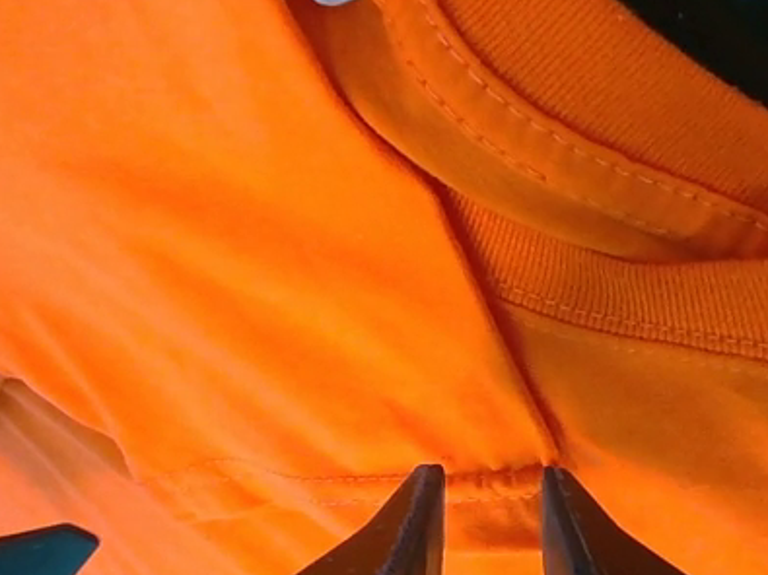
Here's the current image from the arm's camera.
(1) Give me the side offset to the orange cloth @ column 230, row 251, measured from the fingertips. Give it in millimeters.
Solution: 55 millimeters left
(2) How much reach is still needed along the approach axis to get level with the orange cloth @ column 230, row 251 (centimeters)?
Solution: 4.5 centimeters
